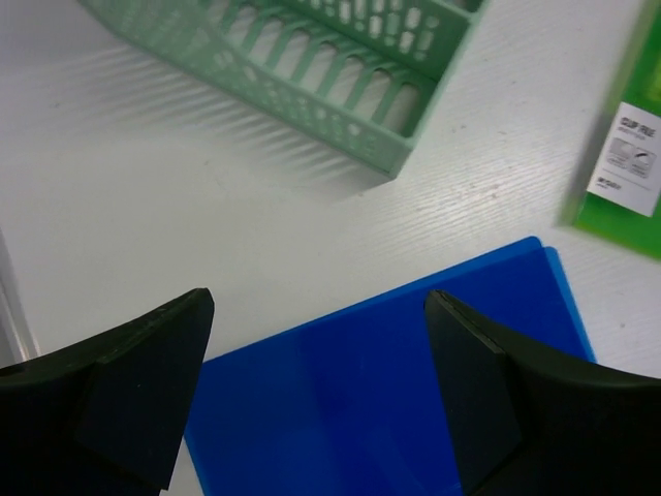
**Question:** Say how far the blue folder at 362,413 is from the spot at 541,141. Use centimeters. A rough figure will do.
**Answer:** 25 centimeters

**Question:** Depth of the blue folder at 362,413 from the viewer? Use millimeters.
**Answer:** 307 millimeters

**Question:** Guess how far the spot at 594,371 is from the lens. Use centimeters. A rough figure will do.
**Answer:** 7 centimeters

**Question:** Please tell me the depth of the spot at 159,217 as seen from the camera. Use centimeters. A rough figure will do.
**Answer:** 32 centimeters

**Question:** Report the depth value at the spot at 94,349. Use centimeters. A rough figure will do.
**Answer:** 9 centimeters

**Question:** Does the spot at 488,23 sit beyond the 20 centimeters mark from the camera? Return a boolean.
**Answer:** True

